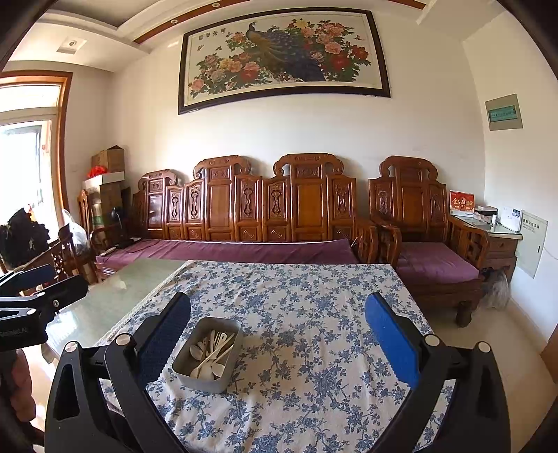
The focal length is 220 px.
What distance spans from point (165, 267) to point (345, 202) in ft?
4.139

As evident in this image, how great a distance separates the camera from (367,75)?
1.246 meters

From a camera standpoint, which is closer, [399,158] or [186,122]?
[399,158]

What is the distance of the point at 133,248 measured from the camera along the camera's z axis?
1571 mm

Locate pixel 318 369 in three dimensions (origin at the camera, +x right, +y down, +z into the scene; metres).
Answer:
(0.094, 0.311, 0.422)

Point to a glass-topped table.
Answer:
(115,296)

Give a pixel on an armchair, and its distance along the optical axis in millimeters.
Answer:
[429,244], 1306 millimeters

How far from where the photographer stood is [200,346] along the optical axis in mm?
484

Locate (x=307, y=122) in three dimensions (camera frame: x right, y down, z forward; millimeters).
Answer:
(226, -871, 1485)

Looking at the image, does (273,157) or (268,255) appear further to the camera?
(273,157)

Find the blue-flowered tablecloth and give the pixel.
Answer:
[314,314]

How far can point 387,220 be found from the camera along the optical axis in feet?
4.801

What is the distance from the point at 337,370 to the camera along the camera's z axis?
1.349ft

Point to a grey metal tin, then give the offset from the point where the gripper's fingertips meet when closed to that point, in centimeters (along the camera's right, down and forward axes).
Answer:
(202,382), offset (-15.4, 26.3, 21.5)

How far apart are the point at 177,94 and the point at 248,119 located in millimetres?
815

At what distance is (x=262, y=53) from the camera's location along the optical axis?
4.341ft

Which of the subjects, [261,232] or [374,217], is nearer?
[374,217]

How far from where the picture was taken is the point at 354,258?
48.23 inches

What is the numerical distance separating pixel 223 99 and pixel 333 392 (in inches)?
77.27

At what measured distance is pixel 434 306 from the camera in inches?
36.56

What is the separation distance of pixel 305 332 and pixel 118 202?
2.209m
